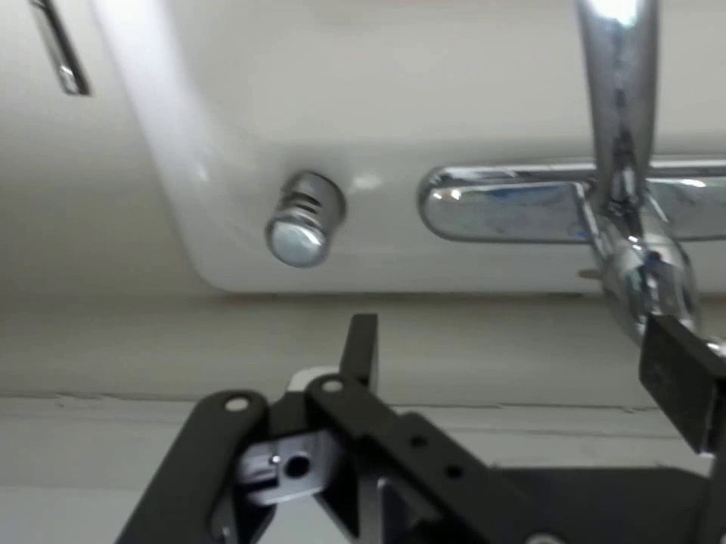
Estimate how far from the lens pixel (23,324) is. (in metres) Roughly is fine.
approximately 0.51m
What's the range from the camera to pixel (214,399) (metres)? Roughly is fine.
approximately 0.11m
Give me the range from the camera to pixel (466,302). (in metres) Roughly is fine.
approximately 0.43m
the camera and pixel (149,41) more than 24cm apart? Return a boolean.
true
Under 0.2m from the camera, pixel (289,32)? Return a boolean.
false
